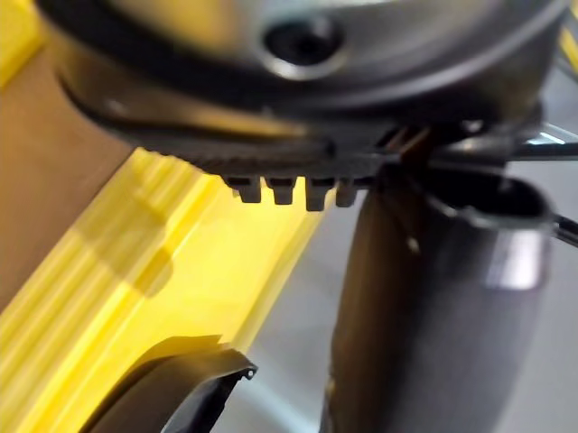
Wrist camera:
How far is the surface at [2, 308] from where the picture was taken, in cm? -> 12.8 centimeters.
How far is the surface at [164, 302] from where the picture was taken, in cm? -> 16.3 centimeters.
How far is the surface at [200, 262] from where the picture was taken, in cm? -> 18.2 centimeters.
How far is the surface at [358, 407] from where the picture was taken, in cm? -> 6.6 centimeters.
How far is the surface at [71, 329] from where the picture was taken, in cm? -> 12.4 centimeters.
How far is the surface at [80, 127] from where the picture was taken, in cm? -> 18.5 centimeters.
